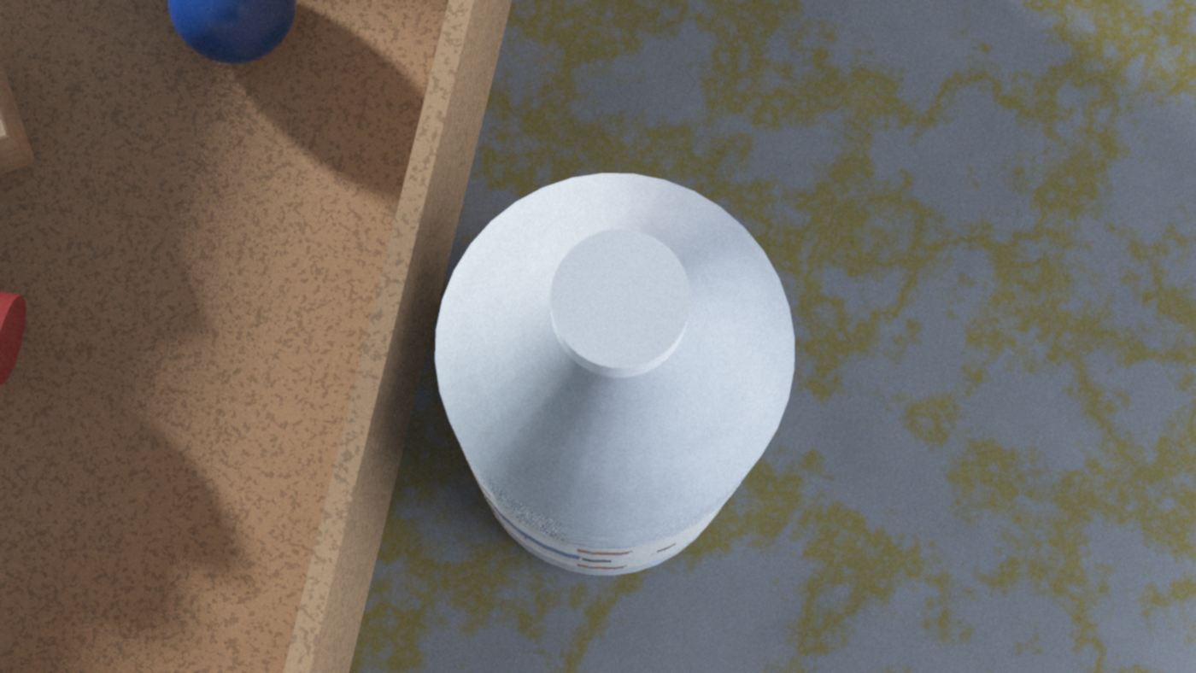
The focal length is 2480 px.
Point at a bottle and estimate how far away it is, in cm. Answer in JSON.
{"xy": [612, 367], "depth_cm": 52.6}
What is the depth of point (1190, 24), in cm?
85.8
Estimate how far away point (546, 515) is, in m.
0.60
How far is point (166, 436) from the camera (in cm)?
83.2
